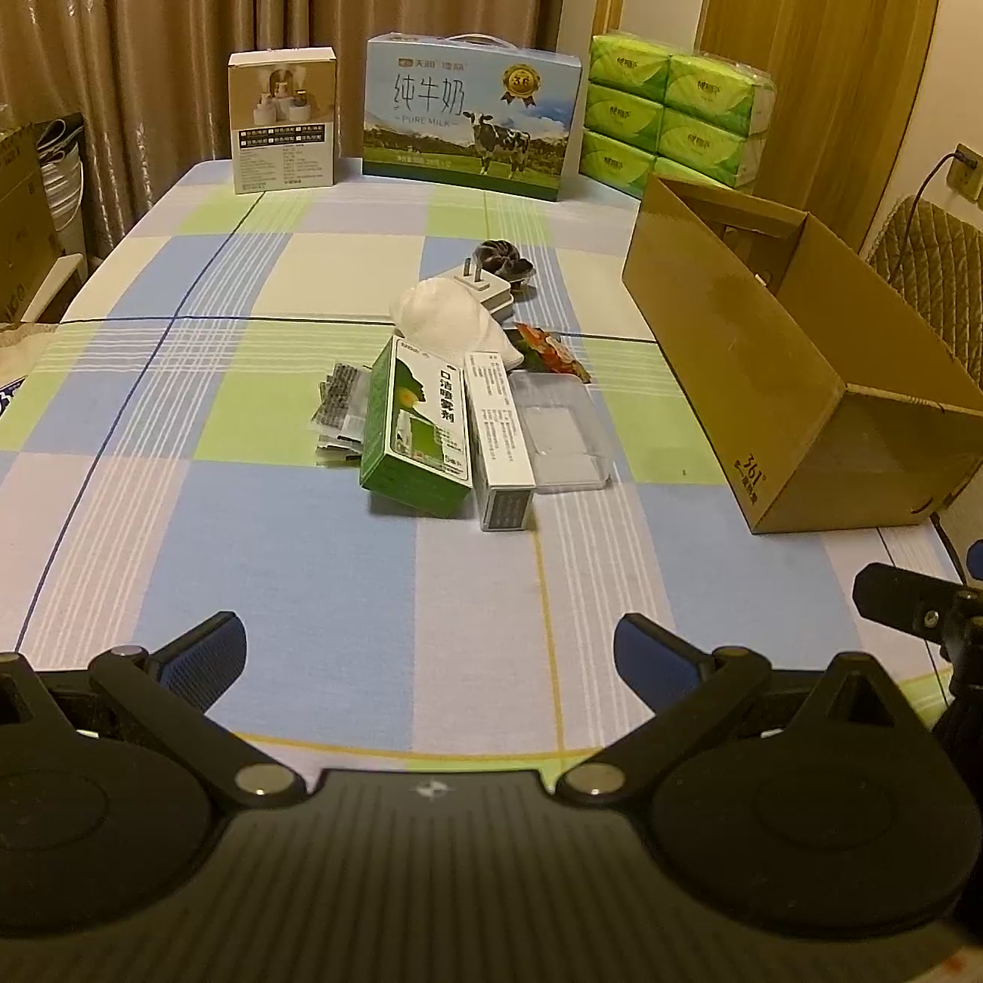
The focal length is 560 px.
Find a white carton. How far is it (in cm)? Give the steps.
Pixel: (501, 439)
Edge pixels: (472, 444), (524, 438)
Span in pixels = √((524 - 472)² + (444 - 438)²) = 52 px
True span ≈ 3.1 cm
Depth = focal length · true span / span in pixels = 560 · 3.1 / 52 = 33.4 cm
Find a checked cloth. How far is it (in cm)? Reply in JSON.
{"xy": [263, 530], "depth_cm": 31.0}
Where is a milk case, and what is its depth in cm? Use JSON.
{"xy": [472, 121], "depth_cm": 61.1}
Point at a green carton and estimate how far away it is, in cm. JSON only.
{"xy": [419, 424], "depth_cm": 31.7}
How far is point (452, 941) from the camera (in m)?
0.038
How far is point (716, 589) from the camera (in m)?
0.304
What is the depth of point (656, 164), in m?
0.671
